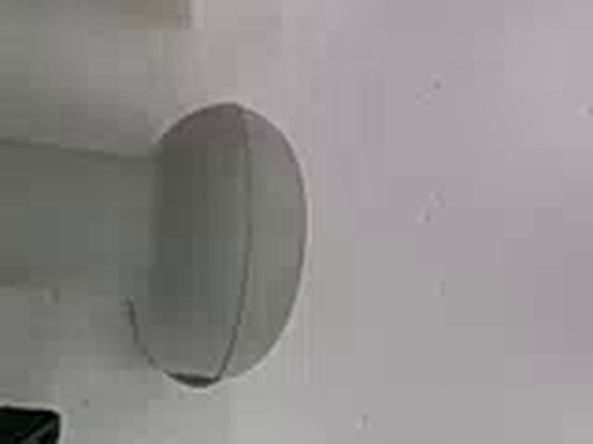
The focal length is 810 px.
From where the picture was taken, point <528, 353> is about 14.9 inches away.
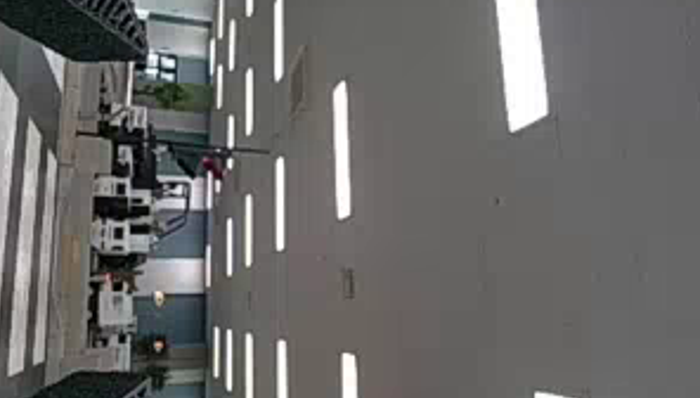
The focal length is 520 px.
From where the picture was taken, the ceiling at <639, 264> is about 69.7 inches away.
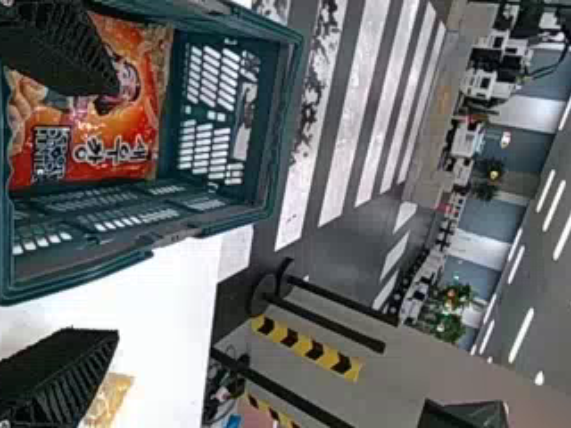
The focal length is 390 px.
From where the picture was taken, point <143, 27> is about 14.7 inches away.
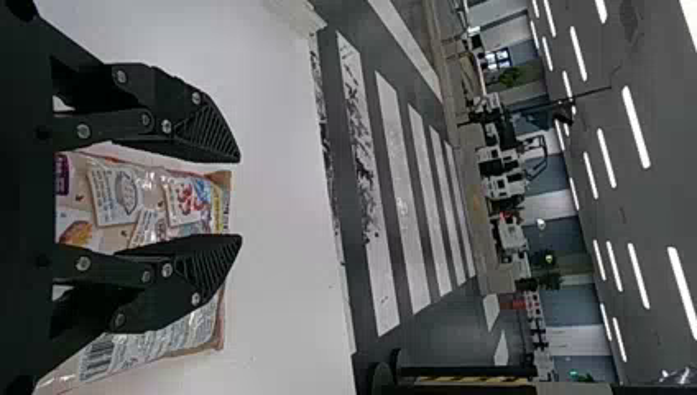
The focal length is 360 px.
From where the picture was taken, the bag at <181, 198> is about 11.7 inches away.
